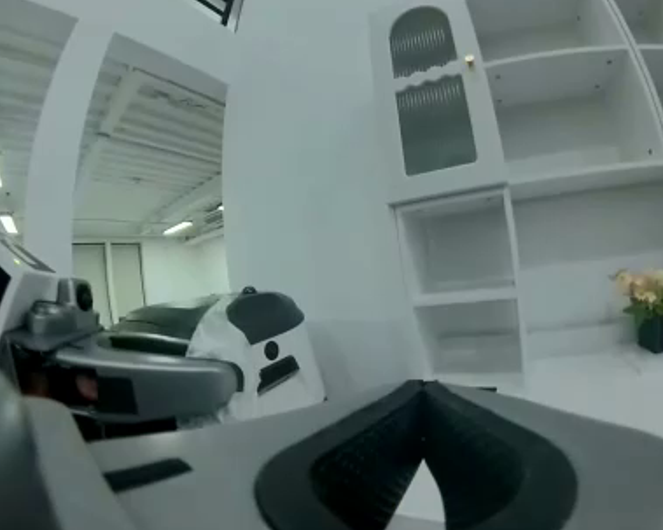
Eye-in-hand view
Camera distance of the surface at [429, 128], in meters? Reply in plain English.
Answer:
Relative to the camera, the surface at [429, 128] sits at a depth of 0.574 meters.
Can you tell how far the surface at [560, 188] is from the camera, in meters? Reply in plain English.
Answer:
The surface at [560, 188] is at a depth of 0.508 meters.
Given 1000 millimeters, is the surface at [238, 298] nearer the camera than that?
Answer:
yes
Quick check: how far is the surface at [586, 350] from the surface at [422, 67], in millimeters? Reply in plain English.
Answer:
The distance separating the surface at [586, 350] and the surface at [422, 67] is roughly 976 millimeters.
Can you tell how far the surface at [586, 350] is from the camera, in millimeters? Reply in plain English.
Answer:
From the viewpoint of this photo, the surface at [586, 350] is 532 millimeters away.
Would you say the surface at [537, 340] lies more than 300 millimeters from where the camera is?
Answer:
yes
